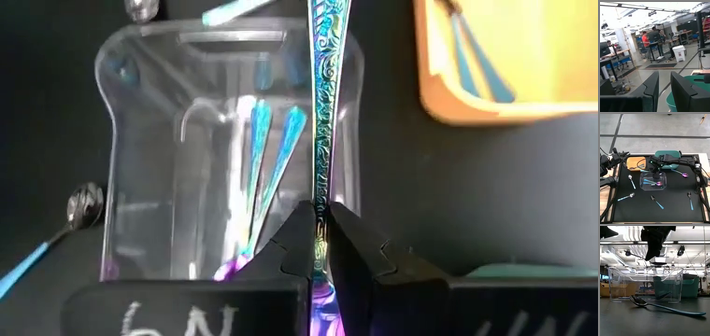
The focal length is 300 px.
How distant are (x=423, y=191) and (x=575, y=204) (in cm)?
13.6

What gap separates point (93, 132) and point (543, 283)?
13.78 inches

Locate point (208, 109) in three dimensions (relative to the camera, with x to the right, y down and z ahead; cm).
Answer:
(-8.6, -5.4, 29.2)

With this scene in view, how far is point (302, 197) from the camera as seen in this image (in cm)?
27.8

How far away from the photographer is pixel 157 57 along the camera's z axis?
207 millimetres

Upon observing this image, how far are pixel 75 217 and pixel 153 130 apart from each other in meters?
0.104

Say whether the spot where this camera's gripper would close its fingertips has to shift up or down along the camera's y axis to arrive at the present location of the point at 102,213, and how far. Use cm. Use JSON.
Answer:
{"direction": "down", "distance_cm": 2.7}

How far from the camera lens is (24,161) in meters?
0.295

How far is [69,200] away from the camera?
272mm

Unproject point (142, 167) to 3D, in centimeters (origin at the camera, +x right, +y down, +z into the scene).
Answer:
(-14.7, 0.2, 28.8)

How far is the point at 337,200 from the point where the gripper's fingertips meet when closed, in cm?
17.0

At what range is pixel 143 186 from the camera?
11.27 inches

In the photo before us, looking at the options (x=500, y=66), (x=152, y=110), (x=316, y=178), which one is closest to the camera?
(x=316, y=178)

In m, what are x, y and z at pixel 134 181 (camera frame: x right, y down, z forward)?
(-0.155, 0.015, 0.287)

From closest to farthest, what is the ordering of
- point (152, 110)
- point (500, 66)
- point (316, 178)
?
point (316, 178)
point (152, 110)
point (500, 66)

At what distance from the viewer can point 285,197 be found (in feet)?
0.915

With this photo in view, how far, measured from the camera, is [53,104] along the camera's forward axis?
0.302 metres

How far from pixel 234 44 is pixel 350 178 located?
150mm

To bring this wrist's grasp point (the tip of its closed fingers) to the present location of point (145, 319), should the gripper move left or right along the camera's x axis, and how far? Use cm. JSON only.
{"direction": "left", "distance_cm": 2.9}

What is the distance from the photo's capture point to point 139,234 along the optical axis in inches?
11.06

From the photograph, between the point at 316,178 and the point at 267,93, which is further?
the point at 267,93

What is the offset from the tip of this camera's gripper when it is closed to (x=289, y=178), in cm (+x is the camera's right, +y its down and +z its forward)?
(-1.8, -0.6, 17.2)

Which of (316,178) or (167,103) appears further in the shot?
(167,103)

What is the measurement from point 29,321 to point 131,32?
28.1 cm

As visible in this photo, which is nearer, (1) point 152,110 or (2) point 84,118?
(1) point 152,110

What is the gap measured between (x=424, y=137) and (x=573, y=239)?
0.156 metres

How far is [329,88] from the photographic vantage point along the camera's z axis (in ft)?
0.294
